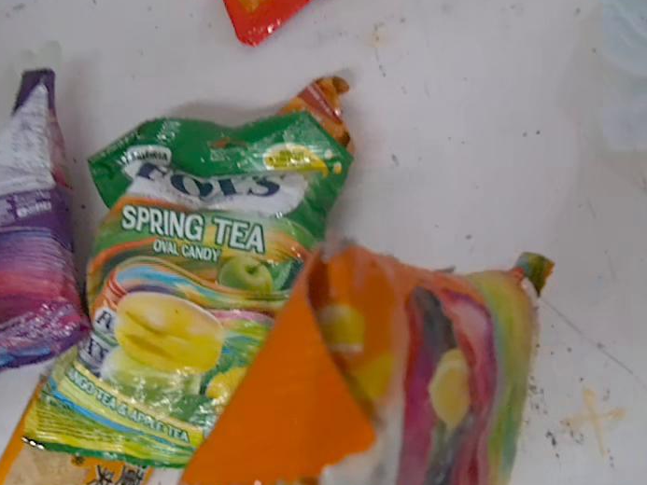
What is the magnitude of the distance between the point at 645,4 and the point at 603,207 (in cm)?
10.3

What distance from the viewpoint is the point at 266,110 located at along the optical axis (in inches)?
13.81

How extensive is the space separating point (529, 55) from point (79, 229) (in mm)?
253

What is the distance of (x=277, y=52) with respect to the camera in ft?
1.188

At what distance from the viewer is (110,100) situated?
0.372 meters

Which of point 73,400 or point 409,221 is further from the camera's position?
point 409,221

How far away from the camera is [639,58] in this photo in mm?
321

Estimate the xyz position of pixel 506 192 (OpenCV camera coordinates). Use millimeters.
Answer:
(86, -20, 309)

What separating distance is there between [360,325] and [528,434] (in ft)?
0.703

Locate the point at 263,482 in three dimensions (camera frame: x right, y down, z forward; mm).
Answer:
(-7, 27, 72)

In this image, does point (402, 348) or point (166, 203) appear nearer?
point (402, 348)

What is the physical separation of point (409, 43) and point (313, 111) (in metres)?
0.070

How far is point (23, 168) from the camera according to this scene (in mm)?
312

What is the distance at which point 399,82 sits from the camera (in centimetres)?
34.1

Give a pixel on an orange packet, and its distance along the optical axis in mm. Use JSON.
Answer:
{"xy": [282, 398], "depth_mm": 76}

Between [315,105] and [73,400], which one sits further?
[315,105]

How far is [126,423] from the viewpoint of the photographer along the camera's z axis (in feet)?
0.904

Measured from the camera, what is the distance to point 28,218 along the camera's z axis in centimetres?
30.4
